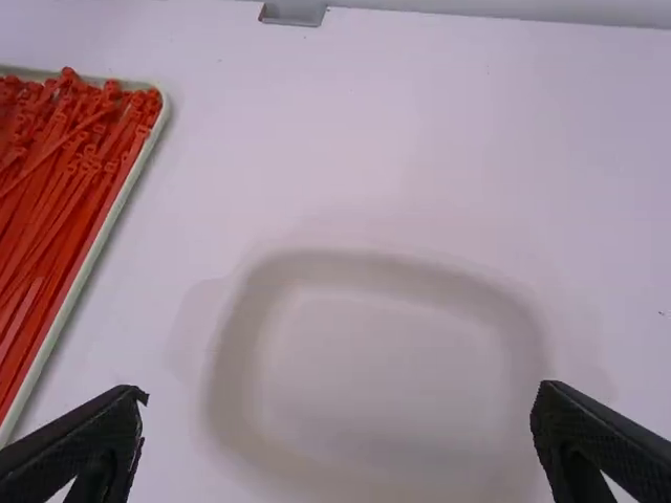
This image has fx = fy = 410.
Prompt: Let me know the depth of point <240, 441>. I need it in m. Format: JSON
Response: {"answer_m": 0.247}

Prompt: Judge whether point <330, 47> lies more than 0.16 meters away from the camera. Format: JSON
Response: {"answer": true}

Prompt: How far does point <157, 25> lie from the point of view of this shot? I need it in m. Format: JSON
Response: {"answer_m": 0.415}

Prompt: Is distance camera to point <185, 428> smaller than 0.4 meters? Format: JSON
Response: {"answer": true}

Prompt: How far is point <240, 441> away from point <151, 467>? I need it in m. Format: JSON
Response: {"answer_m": 0.056}

Prompt: Distance, point <185, 428> to point <179, 405>? I need it in m. Format: JSON
Response: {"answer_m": 0.015}

Prompt: From the camera, how far is point <440, 390>? I need it in m. Format: JSON
Response: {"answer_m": 0.248}

Prompt: Need depth of point <179, 405> from the camera. I need it in m. Format: JSON
Response: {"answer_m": 0.260}

